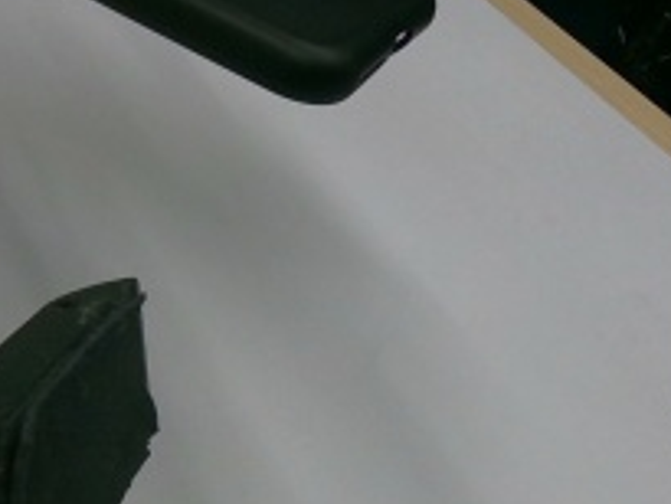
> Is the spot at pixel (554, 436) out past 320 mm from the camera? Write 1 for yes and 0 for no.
0
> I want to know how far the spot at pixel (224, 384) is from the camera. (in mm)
About 224 mm
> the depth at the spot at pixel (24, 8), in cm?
About 34.1 cm
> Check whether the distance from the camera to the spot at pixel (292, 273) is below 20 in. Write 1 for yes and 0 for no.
1
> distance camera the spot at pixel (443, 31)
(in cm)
About 46.3 cm
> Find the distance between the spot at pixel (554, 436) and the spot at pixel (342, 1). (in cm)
About 16.9 cm
